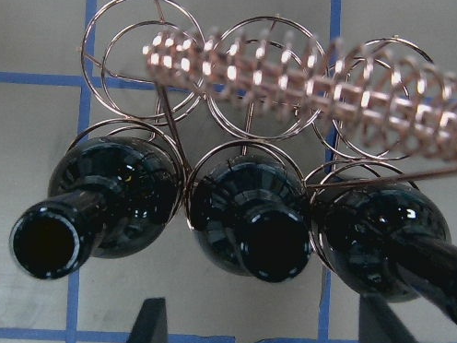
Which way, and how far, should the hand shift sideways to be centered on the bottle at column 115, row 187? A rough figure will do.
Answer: From here, 7 cm to the left.
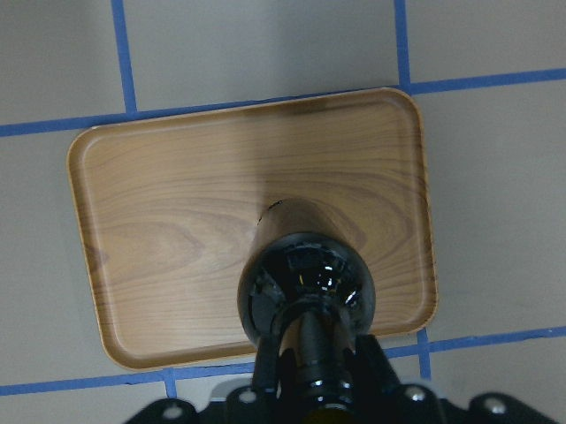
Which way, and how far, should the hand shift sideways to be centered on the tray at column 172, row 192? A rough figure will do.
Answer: From here, 11 cm to the left.
